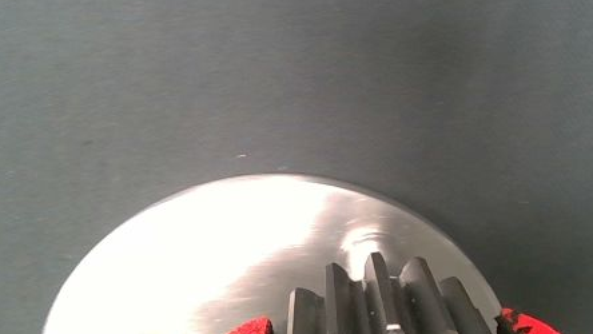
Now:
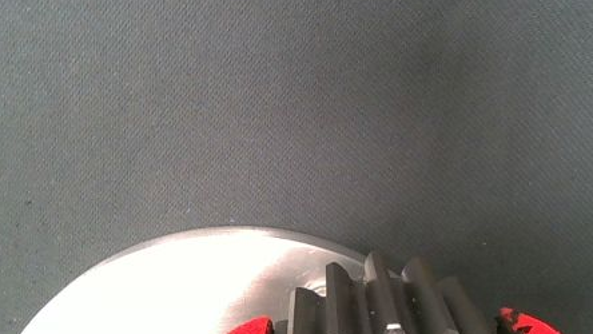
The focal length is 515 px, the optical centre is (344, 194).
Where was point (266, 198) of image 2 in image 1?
[318, 147]
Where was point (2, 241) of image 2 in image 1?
[61, 178]
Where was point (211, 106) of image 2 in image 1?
[270, 54]
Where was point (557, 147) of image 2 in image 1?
out of view
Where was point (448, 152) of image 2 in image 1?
[496, 110]
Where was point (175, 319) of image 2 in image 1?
[225, 262]
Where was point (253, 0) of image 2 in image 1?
out of view
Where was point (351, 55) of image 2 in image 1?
[409, 9]
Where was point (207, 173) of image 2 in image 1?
[262, 120]
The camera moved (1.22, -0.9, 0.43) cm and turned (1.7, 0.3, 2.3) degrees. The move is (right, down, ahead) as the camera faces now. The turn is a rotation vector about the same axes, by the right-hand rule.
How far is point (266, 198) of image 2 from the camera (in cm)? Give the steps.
Match in image 1: (318, 147)
Lens distortion: small
Without the rotation = (318, 147) rotated by (-1.7, -0.3, -2.3) degrees = (314, 163)
Parallax in x = 314 - 266 = 48 px
Pixels from centre = 314 - 344 = -30 px
Depth = (focal length * move right - pixels from centre * move ahead) / parallax = (515 * 1.22 - (-30) * 0.43) / 48 = (628.3 - (-12.9)) / 48 = 641.2 / 48 = 13.4 cm
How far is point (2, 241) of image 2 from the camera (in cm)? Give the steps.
Match in image 1: (61, 178)
Lens distortion: small
Without the rotation = (61, 178) rotated by (-1.7, -0.3, -2.3) degrees = (57, 205)
Parallax in x = 57 - 2 = 55 px
Pixels from centre = 57 - 344 = -287 px
Depth = (focal length * move right - pixels from centre * move ahead) / parallax = (515 * 1.22 - (-287) * 0.43) / 55 = (628.3 - (-123.41)) / 55 = 751.71 / 55 = 13.7 cm
